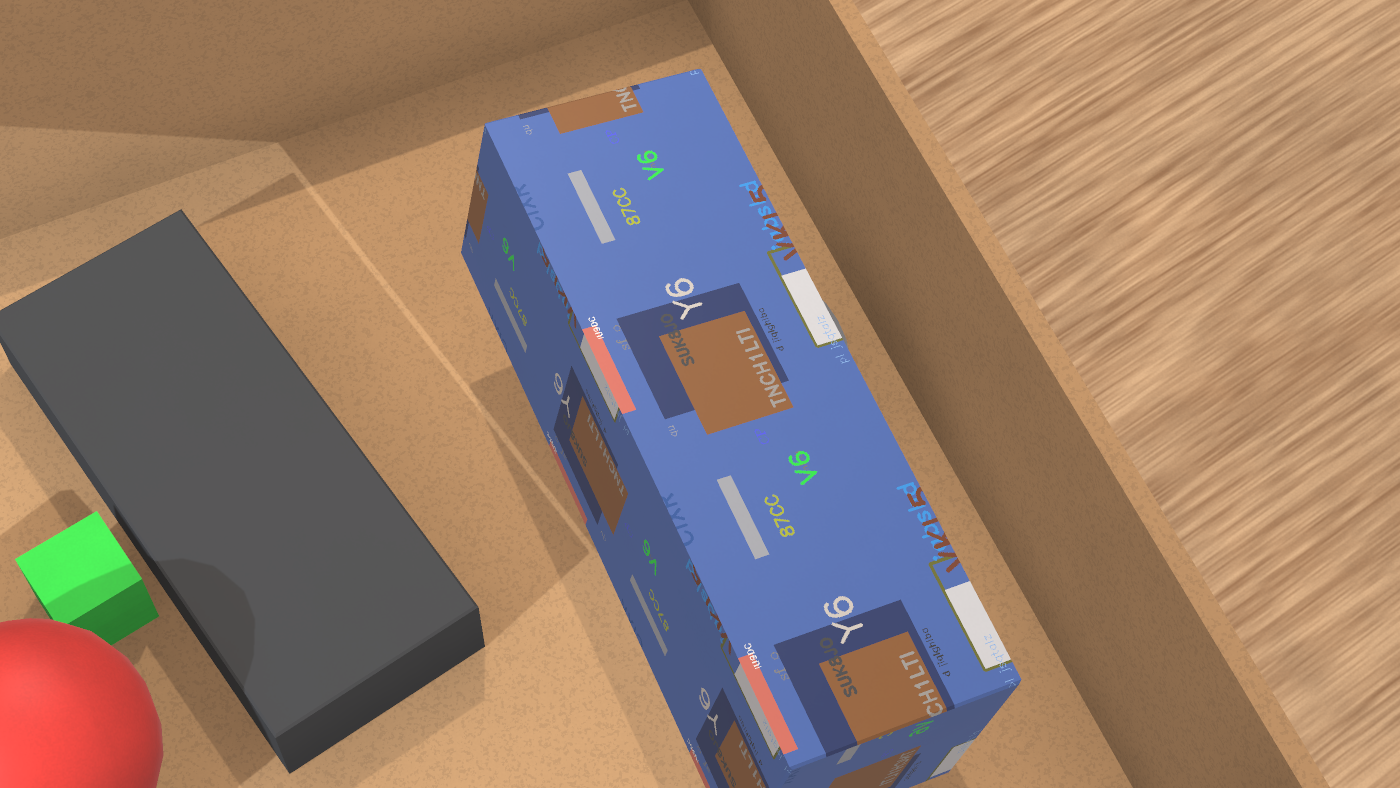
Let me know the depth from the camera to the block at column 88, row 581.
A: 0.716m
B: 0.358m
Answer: A: 0.716m
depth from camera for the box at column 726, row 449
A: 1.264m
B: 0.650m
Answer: B: 0.650m
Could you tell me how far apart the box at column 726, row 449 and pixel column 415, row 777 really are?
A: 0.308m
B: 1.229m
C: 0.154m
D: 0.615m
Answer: C: 0.154m
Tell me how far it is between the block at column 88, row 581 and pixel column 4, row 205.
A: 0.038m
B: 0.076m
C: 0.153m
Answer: C: 0.153m
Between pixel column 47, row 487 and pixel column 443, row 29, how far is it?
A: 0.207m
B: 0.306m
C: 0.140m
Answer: A: 0.207m
